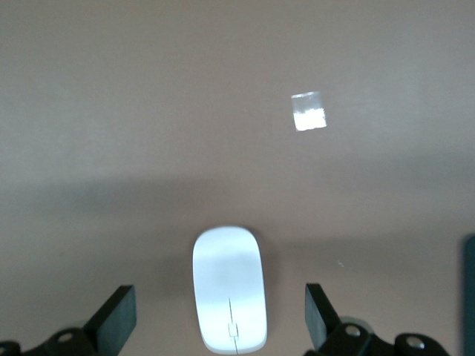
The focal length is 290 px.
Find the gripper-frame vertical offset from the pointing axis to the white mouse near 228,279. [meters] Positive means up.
-0.031
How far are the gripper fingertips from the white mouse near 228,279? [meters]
0.089
